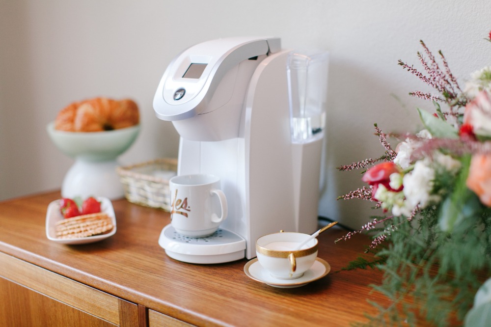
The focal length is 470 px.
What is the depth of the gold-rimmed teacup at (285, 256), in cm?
71.2
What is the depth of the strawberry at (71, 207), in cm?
105.4
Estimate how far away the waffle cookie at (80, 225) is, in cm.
96.1
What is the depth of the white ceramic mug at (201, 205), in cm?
84.2
